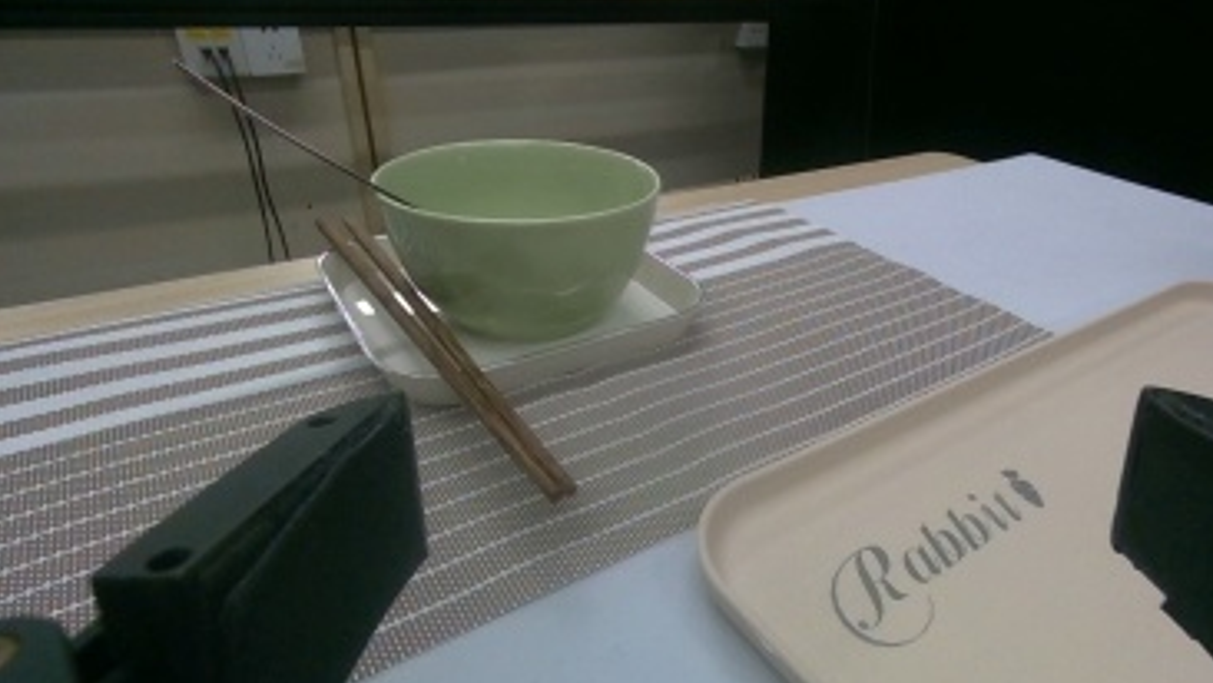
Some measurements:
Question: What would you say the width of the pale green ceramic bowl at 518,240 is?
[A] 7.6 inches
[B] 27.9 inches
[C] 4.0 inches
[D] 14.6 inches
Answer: C

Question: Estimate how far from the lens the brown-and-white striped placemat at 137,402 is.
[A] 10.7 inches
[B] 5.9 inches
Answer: A

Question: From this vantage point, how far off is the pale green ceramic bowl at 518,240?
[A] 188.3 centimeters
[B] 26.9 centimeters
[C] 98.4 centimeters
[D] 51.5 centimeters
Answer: B

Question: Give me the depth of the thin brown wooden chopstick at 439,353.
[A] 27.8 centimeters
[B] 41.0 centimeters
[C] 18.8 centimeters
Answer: A

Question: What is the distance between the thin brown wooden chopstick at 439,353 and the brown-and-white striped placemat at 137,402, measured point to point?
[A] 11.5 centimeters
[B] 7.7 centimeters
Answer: A

